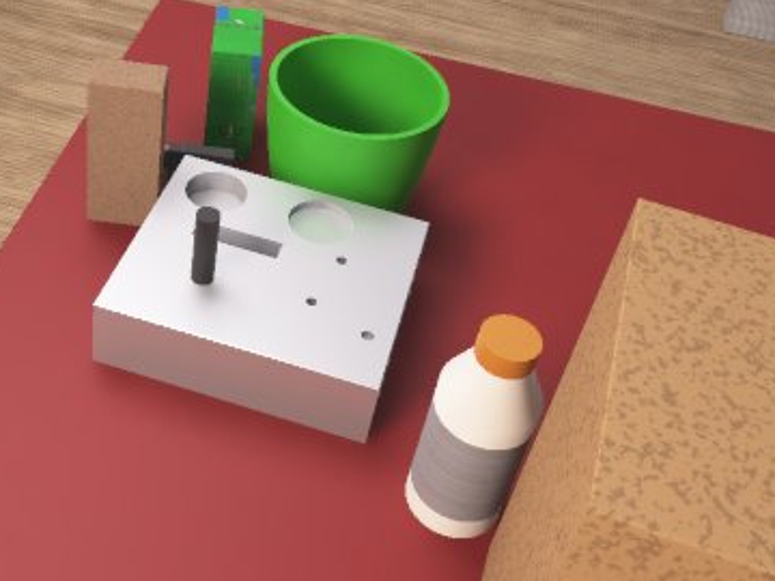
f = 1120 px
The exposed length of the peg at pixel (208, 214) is 1.9 inches.
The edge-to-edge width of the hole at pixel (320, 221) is 1.6 inches.
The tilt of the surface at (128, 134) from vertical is 0 degrees.
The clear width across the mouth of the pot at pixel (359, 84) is 4.4 inches.
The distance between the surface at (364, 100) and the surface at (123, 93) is 8.1 inches.
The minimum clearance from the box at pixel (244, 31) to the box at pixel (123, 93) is 2.4 inches.
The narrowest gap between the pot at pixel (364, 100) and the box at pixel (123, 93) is 2.7 inches.
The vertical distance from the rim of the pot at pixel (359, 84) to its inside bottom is 3.4 inches.
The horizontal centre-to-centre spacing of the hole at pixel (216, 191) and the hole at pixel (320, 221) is 2.7 inches.
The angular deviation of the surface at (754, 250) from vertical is 90 degrees.
